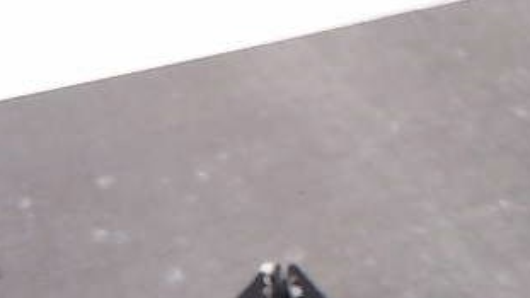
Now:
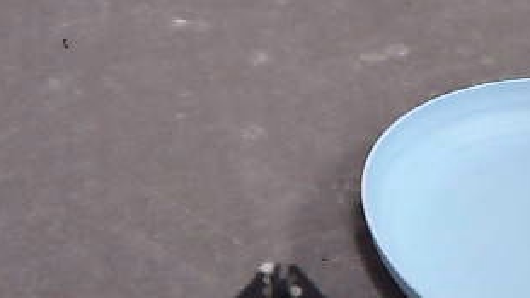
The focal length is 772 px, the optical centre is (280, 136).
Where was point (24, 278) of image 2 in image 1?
out of view
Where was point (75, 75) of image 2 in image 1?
out of view
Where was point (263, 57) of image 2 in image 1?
[178, 273]
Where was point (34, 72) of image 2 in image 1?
out of view
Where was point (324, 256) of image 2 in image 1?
out of view
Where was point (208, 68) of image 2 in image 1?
[130, 293]
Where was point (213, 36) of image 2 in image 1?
[132, 250]
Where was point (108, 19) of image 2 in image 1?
[34, 236]
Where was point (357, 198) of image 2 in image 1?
out of view
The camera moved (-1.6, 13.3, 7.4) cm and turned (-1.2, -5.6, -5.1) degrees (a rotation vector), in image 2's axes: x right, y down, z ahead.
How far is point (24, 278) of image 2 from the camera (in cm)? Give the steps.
In image 1: out of view, so can't triangulate
Estimated depth ≈ 31.9 cm
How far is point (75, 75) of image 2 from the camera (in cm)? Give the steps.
In image 1: out of view, so can't triangulate
Estimated depth ≈ 47.3 cm
